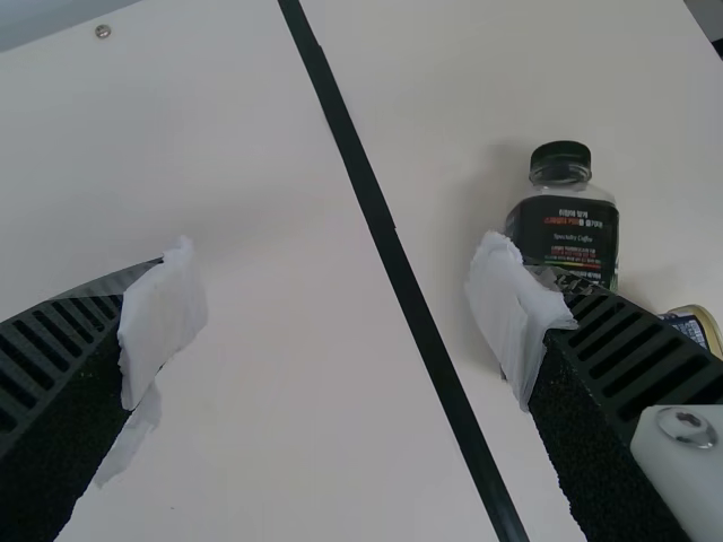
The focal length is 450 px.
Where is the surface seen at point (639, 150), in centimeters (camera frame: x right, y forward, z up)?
(22.3, 35.3, 9.6)

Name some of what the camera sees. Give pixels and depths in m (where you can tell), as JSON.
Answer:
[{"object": "bottle", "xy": [569, 235], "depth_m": 0.274}, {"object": "can", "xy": [693, 328]}]

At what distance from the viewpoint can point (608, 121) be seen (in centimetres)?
36.0

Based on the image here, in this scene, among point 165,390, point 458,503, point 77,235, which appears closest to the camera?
point 458,503

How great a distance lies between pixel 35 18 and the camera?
42.7cm

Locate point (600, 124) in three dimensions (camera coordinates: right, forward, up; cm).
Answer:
(19.4, 36.0, 11.9)

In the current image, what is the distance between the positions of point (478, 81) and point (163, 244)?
0.294 meters

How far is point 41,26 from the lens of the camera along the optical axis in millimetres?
428

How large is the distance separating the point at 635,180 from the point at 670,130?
0.054m

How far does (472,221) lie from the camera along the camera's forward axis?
34.9 cm

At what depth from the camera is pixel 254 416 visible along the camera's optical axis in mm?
327

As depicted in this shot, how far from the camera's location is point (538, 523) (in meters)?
0.298

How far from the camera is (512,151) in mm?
359

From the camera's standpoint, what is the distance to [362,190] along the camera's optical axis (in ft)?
1.175

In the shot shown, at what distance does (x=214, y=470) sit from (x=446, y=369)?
185mm

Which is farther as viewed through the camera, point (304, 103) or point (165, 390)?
point (304, 103)

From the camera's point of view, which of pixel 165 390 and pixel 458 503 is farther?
pixel 165 390

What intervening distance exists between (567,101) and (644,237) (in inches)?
5.02
